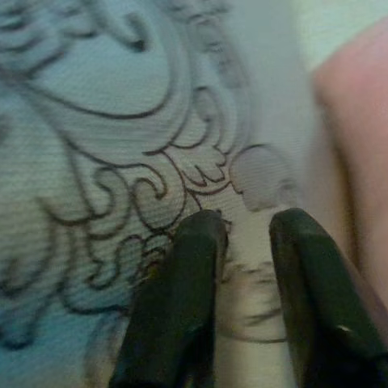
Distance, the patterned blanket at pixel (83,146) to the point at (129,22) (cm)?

roughly 4.4 cm

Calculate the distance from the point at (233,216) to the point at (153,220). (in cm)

roughly 3.8 cm

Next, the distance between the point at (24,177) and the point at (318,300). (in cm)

roughly 6.6 cm

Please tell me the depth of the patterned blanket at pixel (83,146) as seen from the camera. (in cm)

roughly 8.4 cm

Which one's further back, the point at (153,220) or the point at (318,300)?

the point at (153,220)

